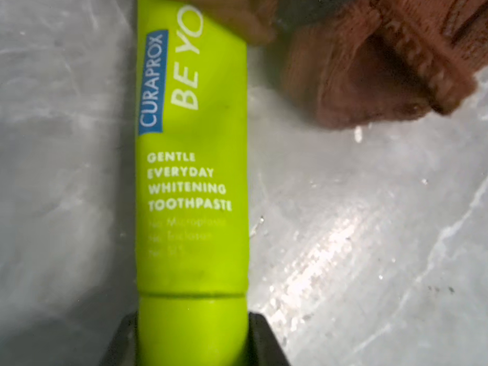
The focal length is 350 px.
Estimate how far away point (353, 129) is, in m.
0.132
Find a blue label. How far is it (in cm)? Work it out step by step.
Position in the image: (155, 55)
Endpoints: (149, 133), (157, 30)
Size in the image = √((157 − 149)² + (133 − 30)²) = 103 px
Real size ≈ 2.8 cm
Depth = focal length × real size / size in the image = 350 × 2.8 / 103 = 9.5 cm
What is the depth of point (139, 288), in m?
0.089
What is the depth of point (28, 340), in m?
0.100
